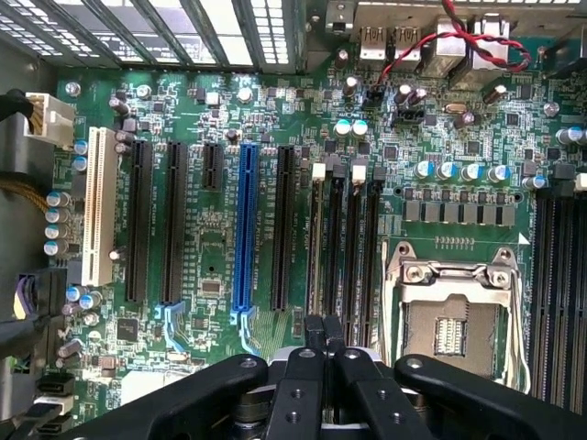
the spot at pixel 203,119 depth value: 20 cm
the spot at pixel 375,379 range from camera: 10 cm
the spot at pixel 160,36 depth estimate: 17 cm
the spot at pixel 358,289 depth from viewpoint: 20 cm
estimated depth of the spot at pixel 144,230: 20 cm
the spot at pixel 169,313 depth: 19 cm
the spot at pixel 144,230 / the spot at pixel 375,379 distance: 15 cm
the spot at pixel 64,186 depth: 21 cm
